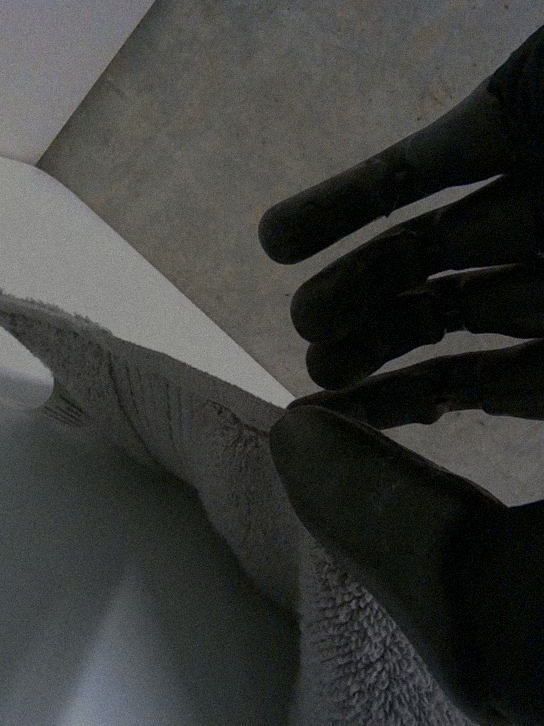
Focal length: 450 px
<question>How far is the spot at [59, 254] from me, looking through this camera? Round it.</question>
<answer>roughly 42 centimetres</answer>
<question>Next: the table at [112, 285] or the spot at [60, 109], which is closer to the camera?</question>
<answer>the table at [112, 285]</answer>
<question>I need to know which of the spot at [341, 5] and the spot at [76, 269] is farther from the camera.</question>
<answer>the spot at [341, 5]</answer>
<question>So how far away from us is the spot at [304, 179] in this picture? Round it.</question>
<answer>roughly 58 centimetres</answer>
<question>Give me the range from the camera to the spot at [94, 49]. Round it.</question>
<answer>roughly 50 centimetres</answer>
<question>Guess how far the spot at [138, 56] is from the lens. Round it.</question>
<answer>roughly 55 centimetres</answer>
